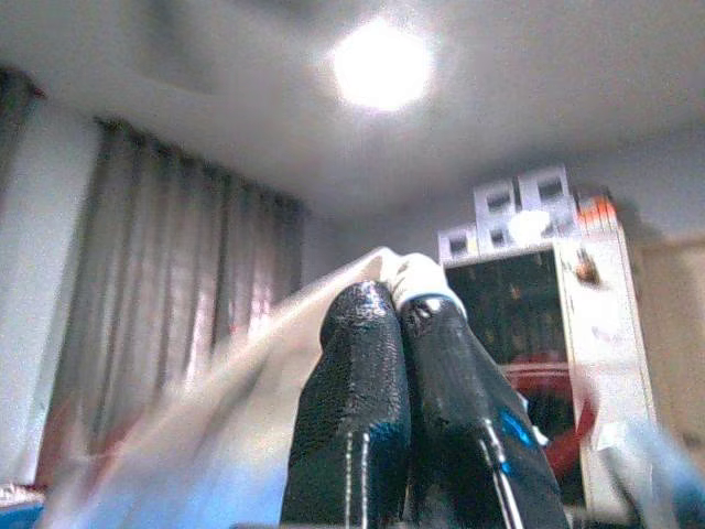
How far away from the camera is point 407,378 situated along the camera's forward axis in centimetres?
6.9

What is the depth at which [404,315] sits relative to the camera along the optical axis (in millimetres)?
82

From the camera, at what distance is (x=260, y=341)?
0.394 feet

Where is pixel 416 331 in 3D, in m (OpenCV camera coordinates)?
(0.010, 0.011, 0.076)

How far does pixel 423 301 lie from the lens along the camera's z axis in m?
0.082

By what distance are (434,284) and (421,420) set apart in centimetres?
3.2

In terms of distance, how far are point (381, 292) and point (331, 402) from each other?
0.095 ft

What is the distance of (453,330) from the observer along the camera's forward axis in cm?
7.4

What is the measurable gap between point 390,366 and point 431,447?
12 millimetres

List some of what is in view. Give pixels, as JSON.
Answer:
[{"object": "cabinet", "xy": [594, 364]}]

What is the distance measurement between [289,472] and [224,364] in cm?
6.9

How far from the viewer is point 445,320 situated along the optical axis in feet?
0.249

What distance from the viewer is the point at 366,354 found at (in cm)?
6.6

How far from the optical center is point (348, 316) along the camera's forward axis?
3.00 inches

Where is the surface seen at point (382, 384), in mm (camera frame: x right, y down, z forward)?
(4, 16, 63)
